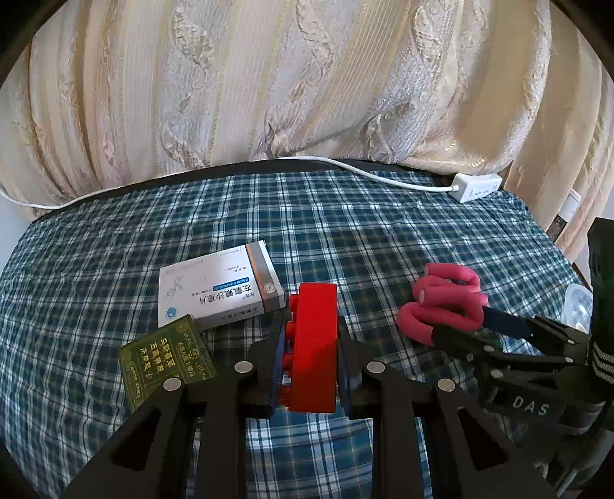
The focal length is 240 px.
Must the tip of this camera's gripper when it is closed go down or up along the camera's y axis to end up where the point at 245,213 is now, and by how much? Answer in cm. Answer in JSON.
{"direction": "up", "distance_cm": 8.9}

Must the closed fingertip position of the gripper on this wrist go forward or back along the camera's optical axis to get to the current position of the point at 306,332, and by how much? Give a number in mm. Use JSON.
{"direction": "back", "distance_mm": 27}

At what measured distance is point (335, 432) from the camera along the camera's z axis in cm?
12.2

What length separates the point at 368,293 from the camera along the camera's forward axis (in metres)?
0.202

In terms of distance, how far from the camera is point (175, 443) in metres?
0.044

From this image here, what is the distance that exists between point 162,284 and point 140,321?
0.043 meters

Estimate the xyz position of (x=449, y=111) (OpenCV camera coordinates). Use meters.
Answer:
(0.267, -0.281, 0.320)

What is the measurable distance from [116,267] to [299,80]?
34.0 centimetres

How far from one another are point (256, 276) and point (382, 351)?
0.114m

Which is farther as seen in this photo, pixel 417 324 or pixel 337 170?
pixel 337 170

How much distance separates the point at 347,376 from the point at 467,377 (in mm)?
146

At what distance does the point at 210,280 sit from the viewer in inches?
6.93

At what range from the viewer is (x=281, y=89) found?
272 mm

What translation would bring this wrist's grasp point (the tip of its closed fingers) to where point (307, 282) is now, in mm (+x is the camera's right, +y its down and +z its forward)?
(0, -15, 77)

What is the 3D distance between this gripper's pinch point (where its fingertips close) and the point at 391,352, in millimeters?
81

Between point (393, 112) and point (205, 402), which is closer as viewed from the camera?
point (205, 402)

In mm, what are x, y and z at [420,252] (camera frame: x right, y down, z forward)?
(125, -9, 243)

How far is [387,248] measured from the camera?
0.244 metres

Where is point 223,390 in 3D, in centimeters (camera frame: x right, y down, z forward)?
(-2.8, 4.3, 6.6)

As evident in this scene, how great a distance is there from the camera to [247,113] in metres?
0.294

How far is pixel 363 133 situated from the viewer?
32.1 centimetres

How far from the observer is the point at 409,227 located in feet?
0.894

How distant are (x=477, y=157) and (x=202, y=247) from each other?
1.451 feet

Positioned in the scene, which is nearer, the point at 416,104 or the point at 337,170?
the point at 416,104

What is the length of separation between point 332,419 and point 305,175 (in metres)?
0.317

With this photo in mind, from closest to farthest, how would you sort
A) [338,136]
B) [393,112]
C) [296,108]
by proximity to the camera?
[393,112] → [296,108] → [338,136]

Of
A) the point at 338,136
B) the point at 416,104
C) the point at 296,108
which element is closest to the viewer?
the point at 416,104
